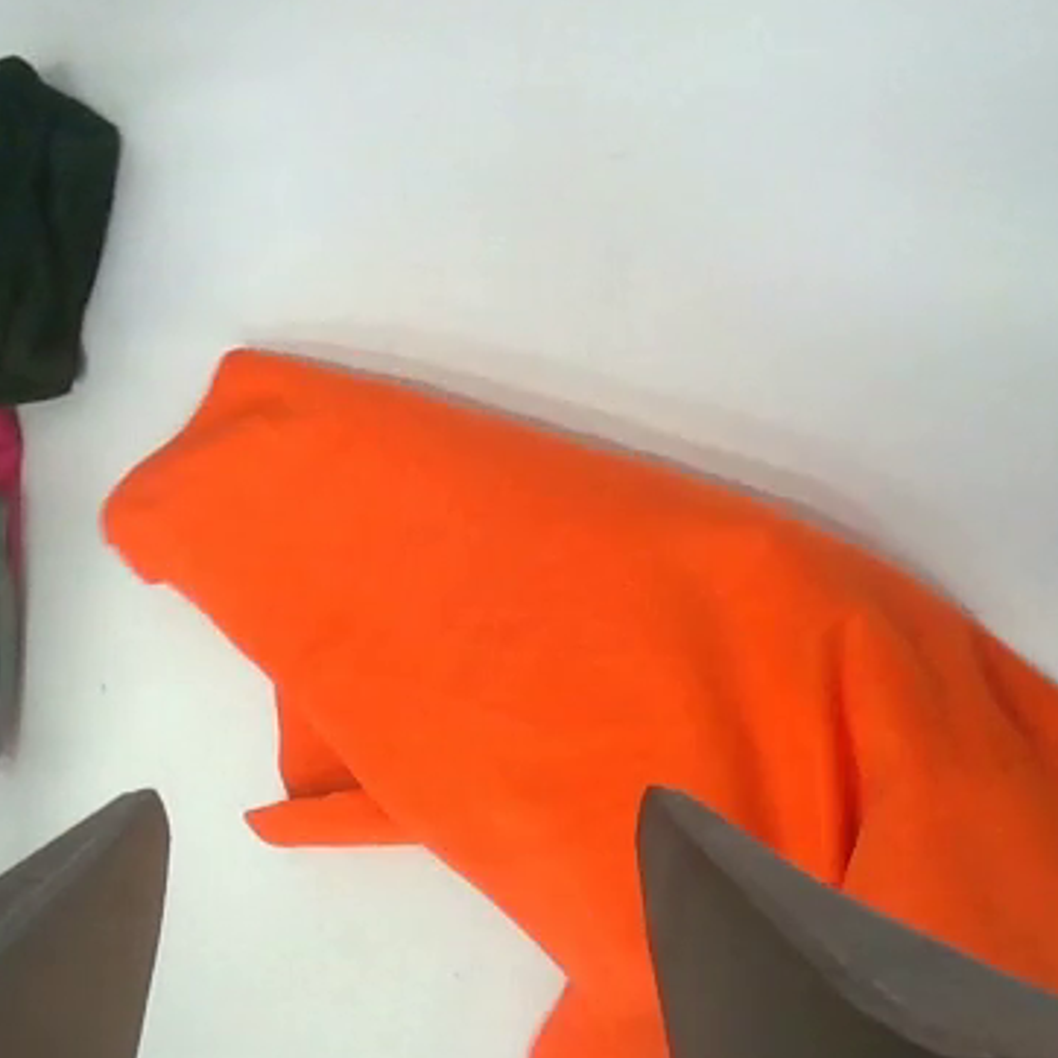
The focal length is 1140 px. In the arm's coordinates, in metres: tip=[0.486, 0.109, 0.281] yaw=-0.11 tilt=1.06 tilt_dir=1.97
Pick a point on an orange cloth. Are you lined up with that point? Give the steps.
Orange cloth: at (512, 626)
Going straight down, the gripper lands at: (938, 751)
Error right in the picture ≈ -0.160 m
Error up in the picture ≈ 0.042 m
Picture right, in the arm's axes = (cos(yaw), sin(yaw)) = (cos(-0.11), sin(-0.11)) = (0.994, -0.110)
Picture up, in the arm's axes = (-sin(yaw), cos(yaw)) = (0.110, 0.994)
Move = error right * picture right + error up * picture up = -0.160 * (0.994, -0.110) + 0.042 * (0.110, 0.994) = (-0.154, 0.059) m
New position = tip + move = (0.486, 0.109) + (-0.154, 0.059) = (0.332, 0.168) m
Distance to move = sqrt((-0.154)^2 + 0.059^2) = 0.165 m
Lined up (within 0.02 m)? 0.165 >= 0.02, so no
